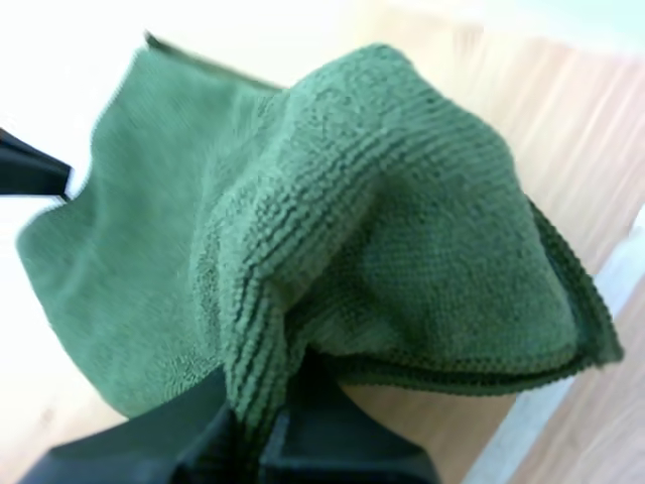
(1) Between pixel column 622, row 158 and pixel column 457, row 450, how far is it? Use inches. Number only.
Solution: 5.1
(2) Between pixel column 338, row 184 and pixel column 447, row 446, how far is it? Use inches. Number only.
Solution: 4.8
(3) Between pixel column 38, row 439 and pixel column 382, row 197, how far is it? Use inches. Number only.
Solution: 10.8
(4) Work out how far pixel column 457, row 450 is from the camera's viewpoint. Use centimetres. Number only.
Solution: 14.8
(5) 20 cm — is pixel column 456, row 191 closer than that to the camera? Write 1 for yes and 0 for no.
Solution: 1
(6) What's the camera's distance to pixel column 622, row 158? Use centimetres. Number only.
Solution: 15.1
